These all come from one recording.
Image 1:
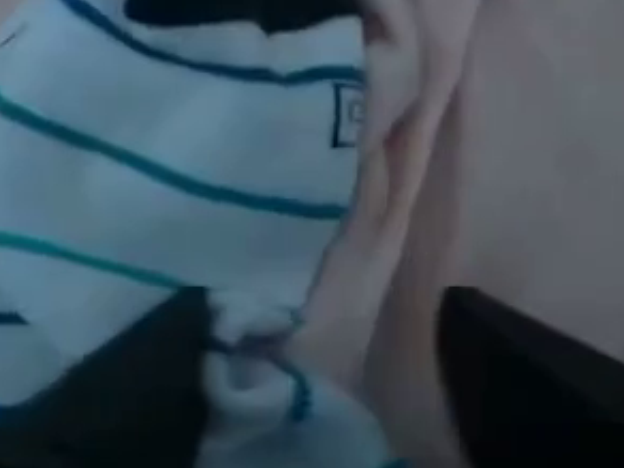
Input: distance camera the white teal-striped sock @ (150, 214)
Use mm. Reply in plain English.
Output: The white teal-striped sock @ (150, 214) sits about 99 millimetres away.
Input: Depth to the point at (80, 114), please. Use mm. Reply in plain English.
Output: The depth is 99 millimetres.
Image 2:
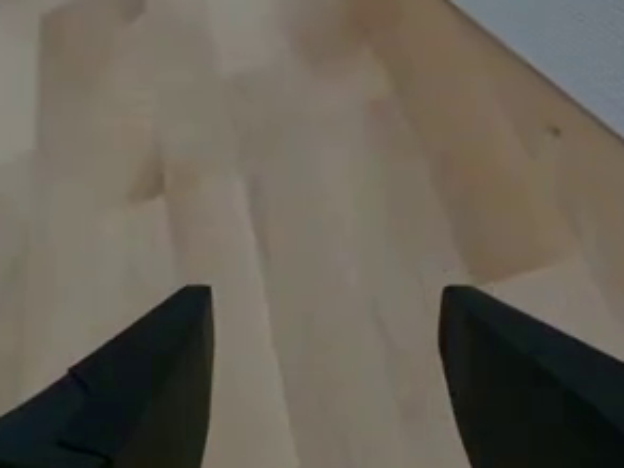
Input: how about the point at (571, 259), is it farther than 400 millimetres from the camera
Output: no
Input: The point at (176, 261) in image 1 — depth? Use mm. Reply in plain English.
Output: Depth: 100 millimetres.
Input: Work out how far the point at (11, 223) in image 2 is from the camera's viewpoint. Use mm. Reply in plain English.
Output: Approximately 393 millimetres.
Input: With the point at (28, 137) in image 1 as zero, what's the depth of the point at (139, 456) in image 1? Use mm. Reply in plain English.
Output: Looks like -30 millimetres.
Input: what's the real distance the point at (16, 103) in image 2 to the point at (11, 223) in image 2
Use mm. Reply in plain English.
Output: Just about 104 millimetres.
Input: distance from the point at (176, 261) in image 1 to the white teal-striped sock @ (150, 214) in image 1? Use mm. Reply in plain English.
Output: Somewhere around 8 millimetres.
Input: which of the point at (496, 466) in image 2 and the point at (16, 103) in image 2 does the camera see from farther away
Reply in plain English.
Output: The point at (16, 103) in image 2, I'd say.
